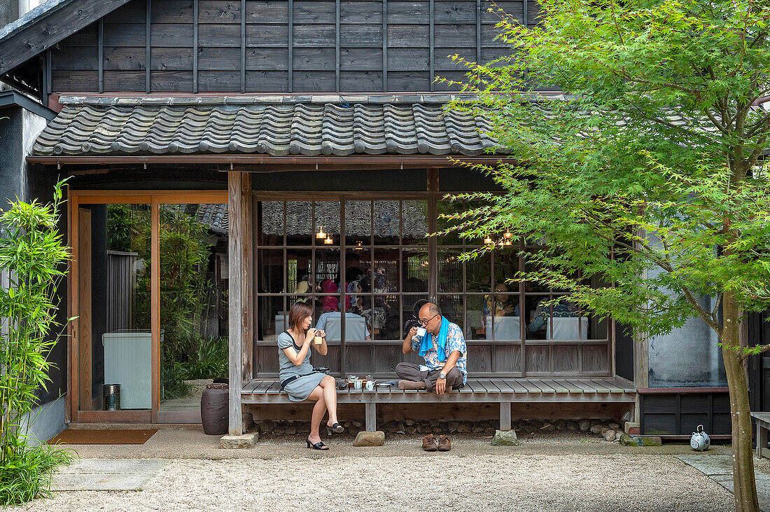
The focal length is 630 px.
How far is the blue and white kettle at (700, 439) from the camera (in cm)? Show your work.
Opposite edges: (700, 424), (700, 451)
True span ≈ 25.6 cm
Apparent span = 451 - 424 = 27 px
Depth = focal length · true span / apparent span = 630 · 25.6 / 27 = 597.3 cm
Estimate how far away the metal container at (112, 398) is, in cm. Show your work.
Opposite edges: (112, 383), (112, 410)
True span ≈ 30.4 cm
Apparent span = 410 - 383 = 27 px
Depth = focal length · true span / apparent span = 630 · 30.4 / 27 = 709.3 cm
